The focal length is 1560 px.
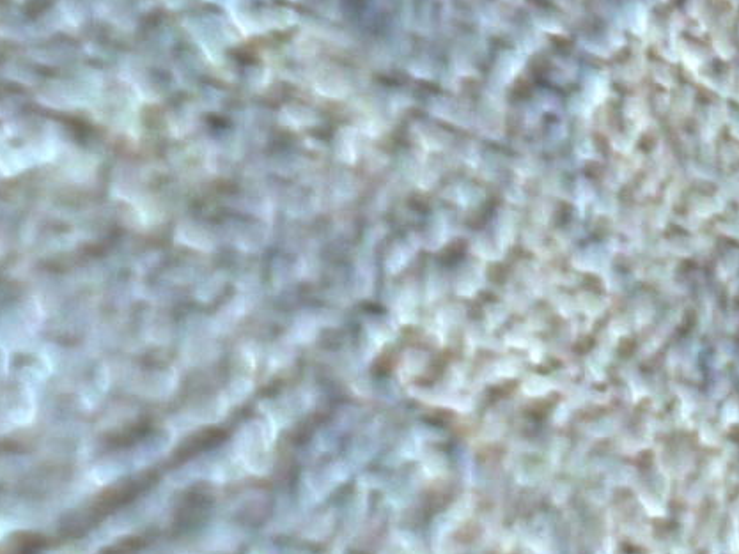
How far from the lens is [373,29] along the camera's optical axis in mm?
312

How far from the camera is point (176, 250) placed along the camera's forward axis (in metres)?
0.27

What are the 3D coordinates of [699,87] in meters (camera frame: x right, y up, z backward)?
(0.08, 0.04, -0.36)

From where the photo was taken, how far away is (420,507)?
0.28 m

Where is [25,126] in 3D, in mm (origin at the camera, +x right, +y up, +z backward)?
(-54, 23, -262)

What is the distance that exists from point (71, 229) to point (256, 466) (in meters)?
0.05

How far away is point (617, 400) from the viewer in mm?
318

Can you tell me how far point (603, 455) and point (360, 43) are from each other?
0.30 ft

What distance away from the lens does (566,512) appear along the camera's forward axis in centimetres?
30

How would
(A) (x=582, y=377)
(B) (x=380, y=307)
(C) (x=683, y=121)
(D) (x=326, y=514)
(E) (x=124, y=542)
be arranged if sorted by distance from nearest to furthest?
(E) (x=124, y=542) → (D) (x=326, y=514) → (B) (x=380, y=307) → (A) (x=582, y=377) → (C) (x=683, y=121)

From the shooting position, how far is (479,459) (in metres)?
0.29

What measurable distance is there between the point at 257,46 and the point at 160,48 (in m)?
0.02

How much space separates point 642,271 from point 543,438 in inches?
2.0

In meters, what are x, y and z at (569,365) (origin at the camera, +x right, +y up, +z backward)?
(0.04, -0.02, -0.31)

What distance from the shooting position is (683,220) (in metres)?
0.35

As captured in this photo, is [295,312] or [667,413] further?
[667,413]

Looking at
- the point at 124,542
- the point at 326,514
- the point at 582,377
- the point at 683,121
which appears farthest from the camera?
the point at 683,121

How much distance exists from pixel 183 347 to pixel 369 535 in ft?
0.15

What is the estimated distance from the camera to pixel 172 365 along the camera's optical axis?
262 mm

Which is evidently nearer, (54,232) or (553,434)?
(54,232)

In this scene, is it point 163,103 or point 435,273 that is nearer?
point 163,103

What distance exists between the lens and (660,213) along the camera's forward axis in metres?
0.34

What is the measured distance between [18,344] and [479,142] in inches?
4.3
